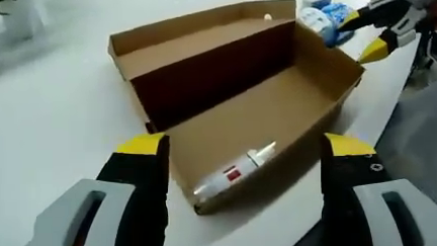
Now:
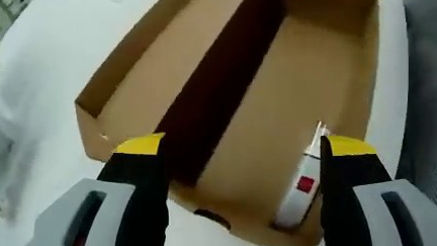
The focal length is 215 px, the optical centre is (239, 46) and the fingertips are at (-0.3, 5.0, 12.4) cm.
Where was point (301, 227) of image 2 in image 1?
[209, 200]
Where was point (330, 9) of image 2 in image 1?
[325, 72]
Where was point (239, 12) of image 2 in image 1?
[252, 38]
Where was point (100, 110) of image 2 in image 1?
[122, 54]
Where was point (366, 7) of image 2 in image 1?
[351, 78]
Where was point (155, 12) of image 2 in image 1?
[199, 16]
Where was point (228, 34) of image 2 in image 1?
[239, 47]
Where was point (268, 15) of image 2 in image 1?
[277, 57]
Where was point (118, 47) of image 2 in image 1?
[160, 23]
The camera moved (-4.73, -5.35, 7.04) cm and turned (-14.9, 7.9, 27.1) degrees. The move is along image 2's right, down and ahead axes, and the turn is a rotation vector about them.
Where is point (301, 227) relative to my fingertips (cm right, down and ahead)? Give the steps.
In image 1: (209, 200)
Lens distortion: too large to triangulate
Estimated depth ≈ 14.4 cm
Right of the camera ≈ 5.9 cm
Down from the camera ≈ 17.2 cm
From the fingertips = (right, down, depth) - fingertips = (5.9, 17.2, 14.4) - (-0.3, 5.0, 12.4) = (6.2, 12.2, 2.0) cm
Between the fingers? no
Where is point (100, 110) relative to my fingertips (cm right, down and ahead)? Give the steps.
In image 1: (122, 54)
Lens distortion: too large to triangulate
Estimated depth ≈ 24.1 cm
Right of the camera ≈ -19.1 cm
Down from the camera ≈ 8.8 cm
From the fingertips = (right, down, depth) - fingertips = (-19.1, 8.8, 24.1) - (-0.3, 5.0, 12.4) = (-18.8, 3.8, 11.7) cm
Between the fingers? no
